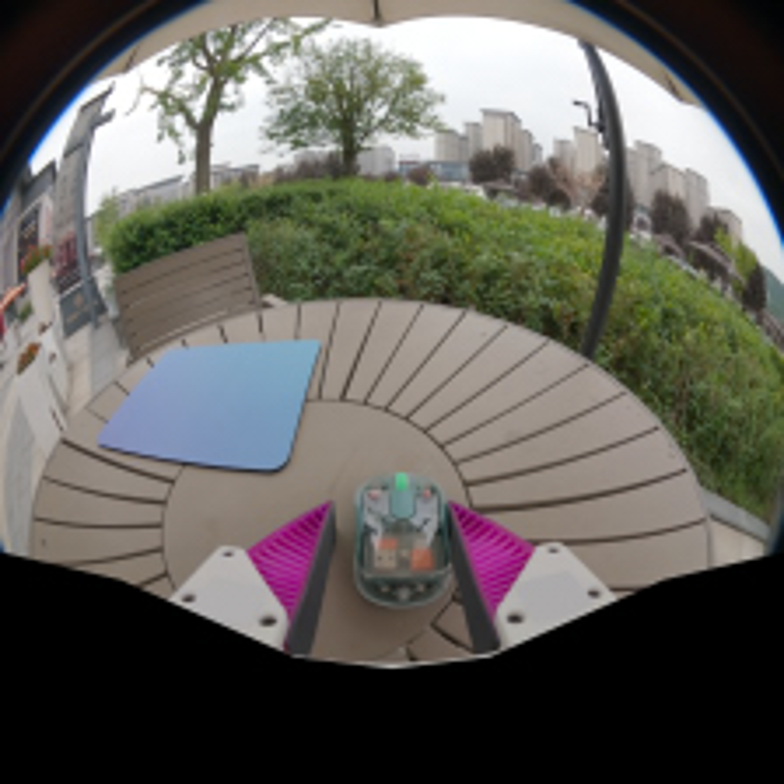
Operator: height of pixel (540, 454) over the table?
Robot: 0.0 inches
